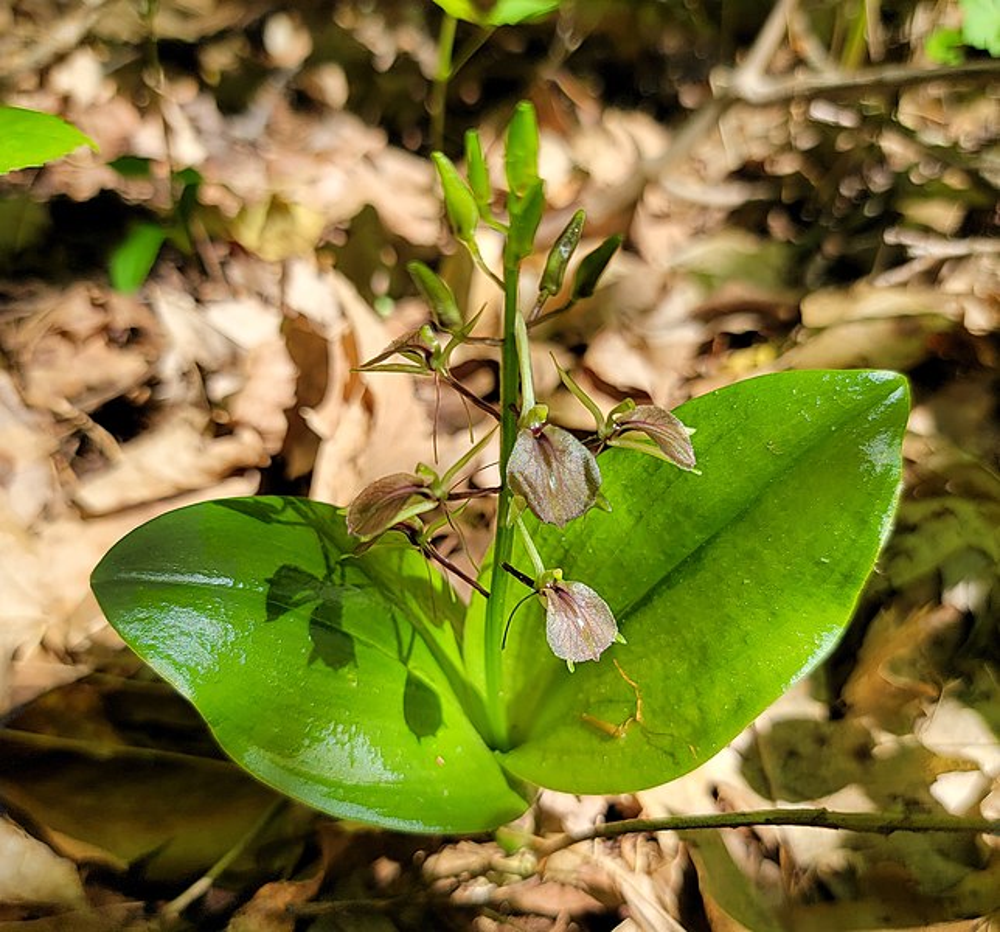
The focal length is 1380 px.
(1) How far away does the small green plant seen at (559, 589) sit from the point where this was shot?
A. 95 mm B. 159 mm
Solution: B
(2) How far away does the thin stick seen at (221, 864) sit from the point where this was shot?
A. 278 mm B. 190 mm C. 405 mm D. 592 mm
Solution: B
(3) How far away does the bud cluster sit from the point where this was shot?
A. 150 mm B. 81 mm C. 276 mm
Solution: A
